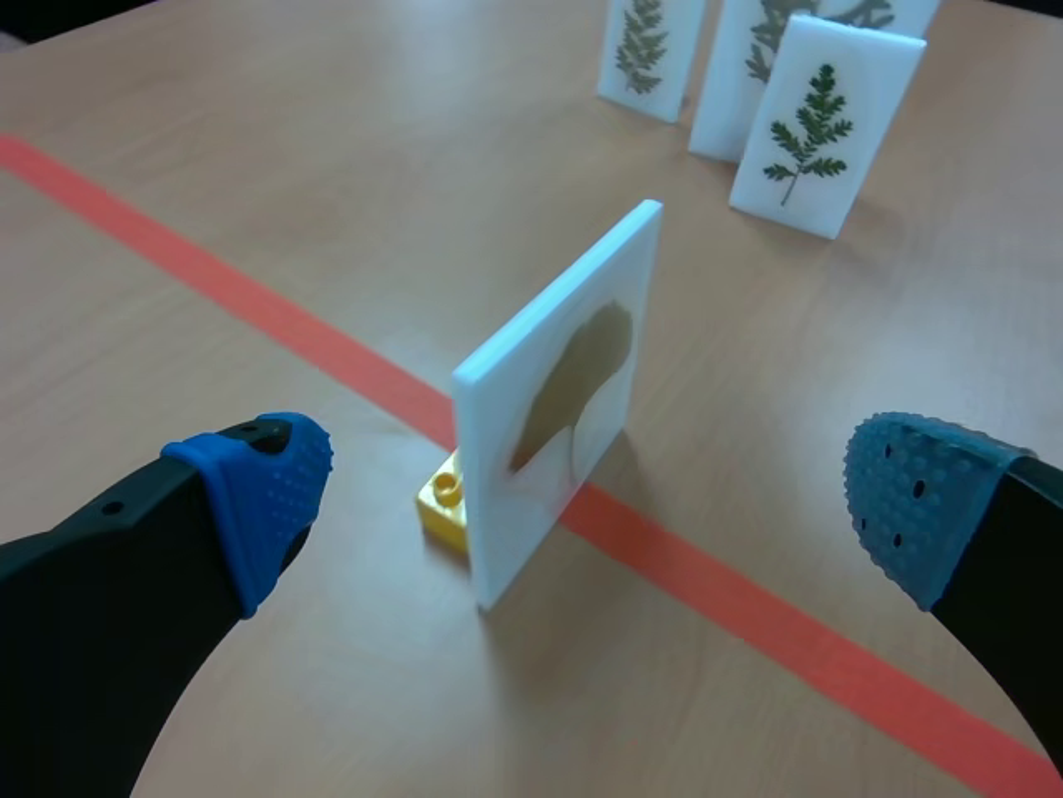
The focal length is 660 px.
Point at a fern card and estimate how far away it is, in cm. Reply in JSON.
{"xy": [651, 34], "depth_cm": 36.6}
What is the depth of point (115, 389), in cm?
25.2
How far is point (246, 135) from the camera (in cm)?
36.7
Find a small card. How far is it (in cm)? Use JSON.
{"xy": [839, 82], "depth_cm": 27.6}
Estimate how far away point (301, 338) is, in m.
0.272
